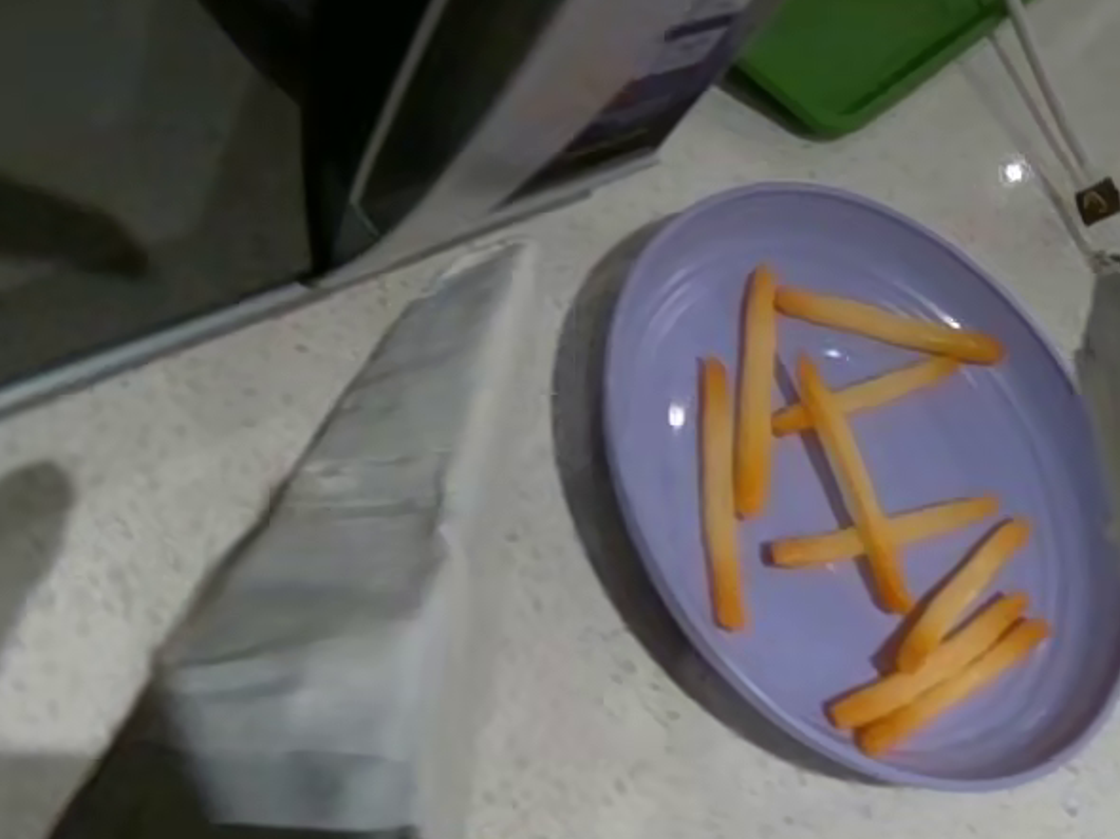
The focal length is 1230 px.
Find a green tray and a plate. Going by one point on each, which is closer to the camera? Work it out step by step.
Green tray: at (893, 4), depth ≈ 53.9 cm
Plate: at (986, 431), depth ≈ 42.9 cm
Comparison: 42.9 < 53.9
Answer: plate
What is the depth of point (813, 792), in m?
0.327
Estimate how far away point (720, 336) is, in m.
0.384
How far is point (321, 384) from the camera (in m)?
0.307
